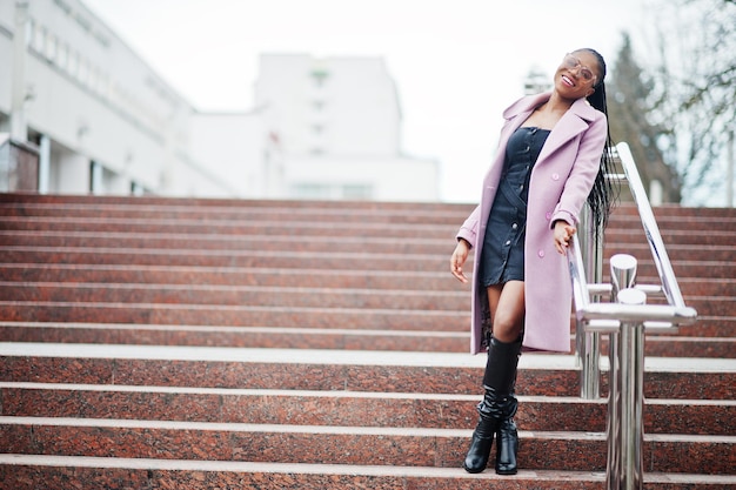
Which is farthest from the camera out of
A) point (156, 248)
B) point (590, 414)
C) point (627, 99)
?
point (627, 99)

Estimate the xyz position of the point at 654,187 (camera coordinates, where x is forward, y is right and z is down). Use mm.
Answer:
(19094, 6297, -1267)

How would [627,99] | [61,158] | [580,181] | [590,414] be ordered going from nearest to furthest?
[580,181], [590,414], [61,158], [627,99]

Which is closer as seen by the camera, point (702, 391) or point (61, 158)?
point (702, 391)

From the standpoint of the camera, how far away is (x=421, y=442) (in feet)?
13.8

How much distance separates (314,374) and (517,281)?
1.45m

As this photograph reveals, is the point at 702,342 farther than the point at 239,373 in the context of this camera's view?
Yes

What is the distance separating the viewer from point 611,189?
14.0ft

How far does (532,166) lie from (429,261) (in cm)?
383

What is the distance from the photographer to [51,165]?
1867 centimetres

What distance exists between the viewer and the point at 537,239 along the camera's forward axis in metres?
3.79

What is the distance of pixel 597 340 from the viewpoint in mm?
4270

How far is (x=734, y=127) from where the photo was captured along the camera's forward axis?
12477 millimetres

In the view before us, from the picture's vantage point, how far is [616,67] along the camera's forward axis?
3594 centimetres

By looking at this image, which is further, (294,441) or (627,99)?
(627,99)

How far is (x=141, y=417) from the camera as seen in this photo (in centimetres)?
455

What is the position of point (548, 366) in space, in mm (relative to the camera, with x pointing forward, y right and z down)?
(4879, 1014, 681)

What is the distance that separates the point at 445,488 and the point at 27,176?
8391 millimetres

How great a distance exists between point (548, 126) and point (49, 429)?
9.31 ft

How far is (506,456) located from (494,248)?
0.94 meters

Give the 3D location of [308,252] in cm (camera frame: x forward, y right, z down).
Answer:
(830, -57, 7)

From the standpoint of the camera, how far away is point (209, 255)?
793 cm

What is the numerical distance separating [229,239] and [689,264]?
167 inches
